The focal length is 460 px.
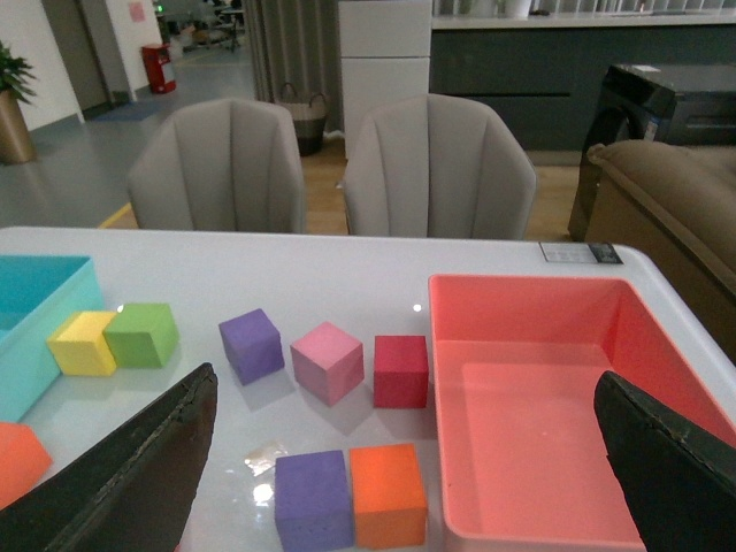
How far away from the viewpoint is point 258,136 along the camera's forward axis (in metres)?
1.101

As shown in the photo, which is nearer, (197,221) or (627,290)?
(627,290)

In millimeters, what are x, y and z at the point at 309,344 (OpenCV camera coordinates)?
(-69, 74, 541)

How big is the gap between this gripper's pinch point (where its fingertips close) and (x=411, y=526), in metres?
0.342

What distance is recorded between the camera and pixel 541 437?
496 millimetres

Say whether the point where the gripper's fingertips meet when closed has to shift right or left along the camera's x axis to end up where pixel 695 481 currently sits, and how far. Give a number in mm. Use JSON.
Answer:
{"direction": "right", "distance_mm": 44}

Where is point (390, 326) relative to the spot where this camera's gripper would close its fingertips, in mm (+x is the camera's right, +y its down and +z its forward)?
(24, 42, 568)

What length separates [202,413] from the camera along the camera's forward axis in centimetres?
9.0

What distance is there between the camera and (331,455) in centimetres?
40.3

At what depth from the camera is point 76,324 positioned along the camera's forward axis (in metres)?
0.579

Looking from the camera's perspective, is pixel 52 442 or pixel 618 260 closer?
pixel 52 442

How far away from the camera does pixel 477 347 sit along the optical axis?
0.621 metres

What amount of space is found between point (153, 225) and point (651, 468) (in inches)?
49.08

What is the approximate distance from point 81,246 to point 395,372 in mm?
752

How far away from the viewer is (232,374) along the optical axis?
1.932 feet

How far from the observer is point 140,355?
585 millimetres

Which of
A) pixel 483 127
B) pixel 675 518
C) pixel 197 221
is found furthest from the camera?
pixel 197 221

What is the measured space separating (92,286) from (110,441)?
66.5 centimetres

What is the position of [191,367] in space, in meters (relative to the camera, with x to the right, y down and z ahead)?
(-0.233, 0.113, 0.601)

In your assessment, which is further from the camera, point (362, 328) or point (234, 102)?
point (234, 102)

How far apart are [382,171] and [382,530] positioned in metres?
0.815

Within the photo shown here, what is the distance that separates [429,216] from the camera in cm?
111.6

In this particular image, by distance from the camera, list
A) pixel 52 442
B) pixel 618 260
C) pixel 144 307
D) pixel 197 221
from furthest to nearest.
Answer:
pixel 197 221 > pixel 618 260 > pixel 144 307 > pixel 52 442

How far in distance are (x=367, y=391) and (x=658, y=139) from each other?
5.464 ft

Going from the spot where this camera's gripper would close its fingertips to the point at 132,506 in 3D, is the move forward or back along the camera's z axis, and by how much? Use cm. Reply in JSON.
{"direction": "back", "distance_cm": 3.1}

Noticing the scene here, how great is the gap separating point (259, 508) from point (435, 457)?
0.184 m

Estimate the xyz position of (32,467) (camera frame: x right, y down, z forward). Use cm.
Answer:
(-33.4, 18.5, 45.1)
